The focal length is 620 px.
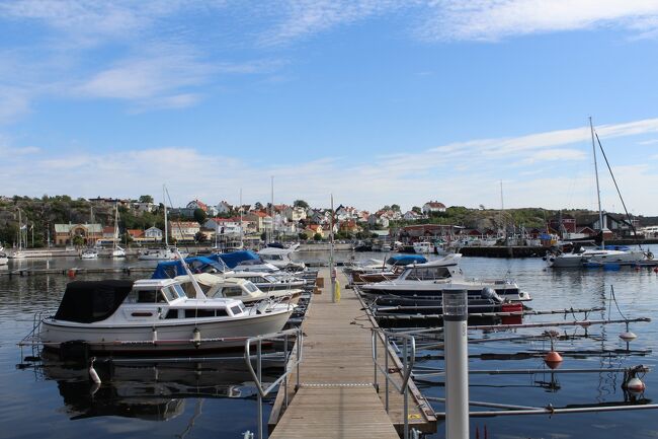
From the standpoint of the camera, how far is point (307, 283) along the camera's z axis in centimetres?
4122

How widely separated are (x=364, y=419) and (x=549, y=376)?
31.6 ft

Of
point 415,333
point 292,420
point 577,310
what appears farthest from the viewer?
point 577,310

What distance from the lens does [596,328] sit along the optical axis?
26547 mm

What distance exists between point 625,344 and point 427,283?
35.8ft

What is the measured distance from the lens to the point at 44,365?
21266mm

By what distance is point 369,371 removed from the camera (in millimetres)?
14602

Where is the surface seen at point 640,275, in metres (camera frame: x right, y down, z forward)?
(29.41, 5.26, 58.78)

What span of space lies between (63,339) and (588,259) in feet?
206

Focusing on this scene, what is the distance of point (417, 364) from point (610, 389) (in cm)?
580

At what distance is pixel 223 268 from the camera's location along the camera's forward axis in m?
36.3

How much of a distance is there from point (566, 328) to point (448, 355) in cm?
2141

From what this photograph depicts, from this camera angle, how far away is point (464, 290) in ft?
23.7

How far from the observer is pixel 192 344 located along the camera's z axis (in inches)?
802

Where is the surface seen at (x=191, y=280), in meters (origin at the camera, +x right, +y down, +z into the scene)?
(-5.37, 2.38, 24.38)

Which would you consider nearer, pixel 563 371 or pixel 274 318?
pixel 563 371

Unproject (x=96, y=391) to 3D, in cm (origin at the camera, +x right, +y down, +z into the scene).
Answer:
(-659, 488, 1766)

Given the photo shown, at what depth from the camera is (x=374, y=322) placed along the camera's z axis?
21422 millimetres

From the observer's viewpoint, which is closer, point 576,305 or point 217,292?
point 217,292

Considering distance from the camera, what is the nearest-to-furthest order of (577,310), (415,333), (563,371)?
(415,333), (563,371), (577,310)

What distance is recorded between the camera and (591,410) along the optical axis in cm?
1280

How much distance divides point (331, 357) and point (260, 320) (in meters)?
5.49

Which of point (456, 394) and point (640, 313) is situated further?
point (640, 313)
